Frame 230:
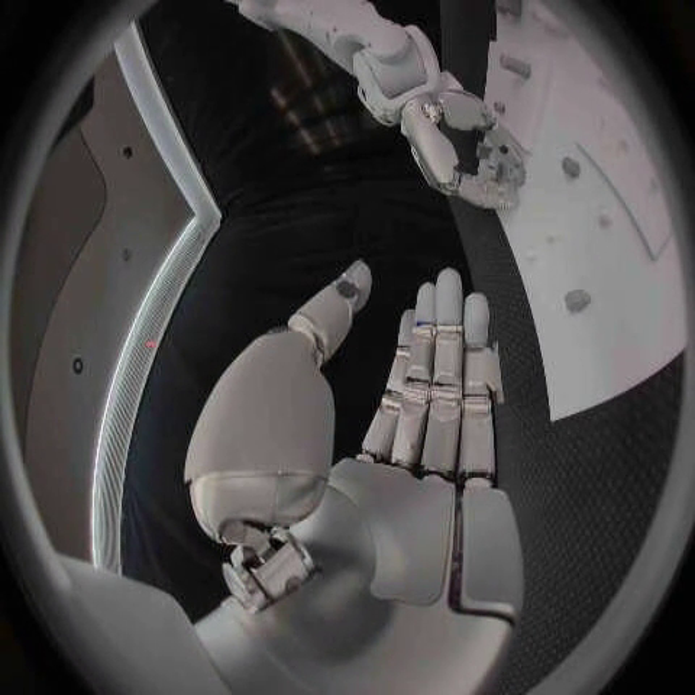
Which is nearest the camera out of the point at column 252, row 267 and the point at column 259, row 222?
The point at column 252, row 267.

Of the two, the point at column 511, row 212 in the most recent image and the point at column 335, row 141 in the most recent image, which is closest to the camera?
The point at column 511, row 212 in the most recent image.

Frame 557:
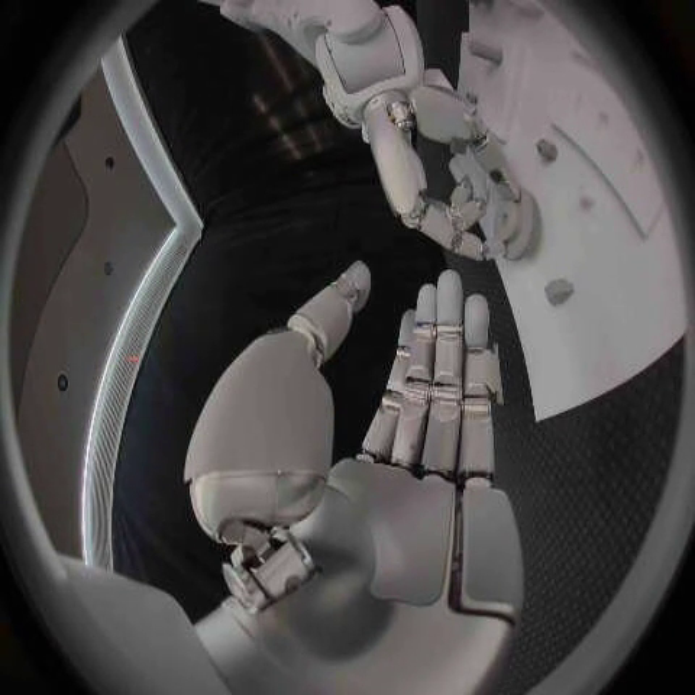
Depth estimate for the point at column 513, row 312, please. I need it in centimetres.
About 19.2 cm.

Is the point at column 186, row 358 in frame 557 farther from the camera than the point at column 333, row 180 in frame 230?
No.

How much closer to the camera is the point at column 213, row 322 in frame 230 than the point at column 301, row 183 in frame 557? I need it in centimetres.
33.4 cm.

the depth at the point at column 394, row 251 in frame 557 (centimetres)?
About 88.1 cm.

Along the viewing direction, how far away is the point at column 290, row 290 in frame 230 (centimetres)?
About 90.0 cm.

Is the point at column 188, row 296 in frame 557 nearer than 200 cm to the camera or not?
Yes.

